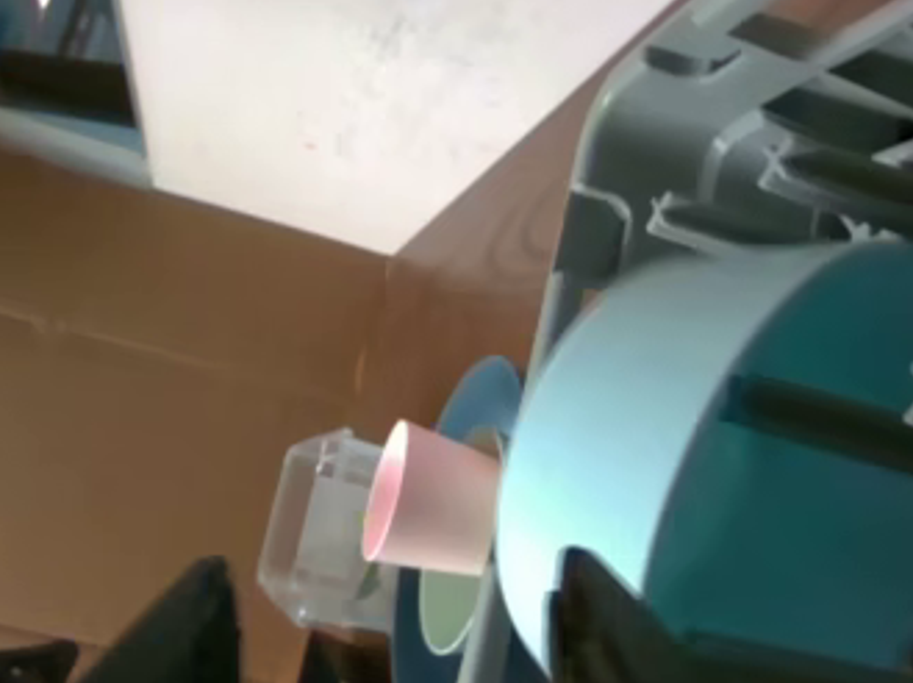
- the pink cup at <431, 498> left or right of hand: right
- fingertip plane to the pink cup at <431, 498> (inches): 12
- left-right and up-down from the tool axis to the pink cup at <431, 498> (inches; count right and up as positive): +1, -8
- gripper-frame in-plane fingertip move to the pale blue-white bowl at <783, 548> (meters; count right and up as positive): +0.10, -0.07
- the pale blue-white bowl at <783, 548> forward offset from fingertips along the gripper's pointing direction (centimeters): 10
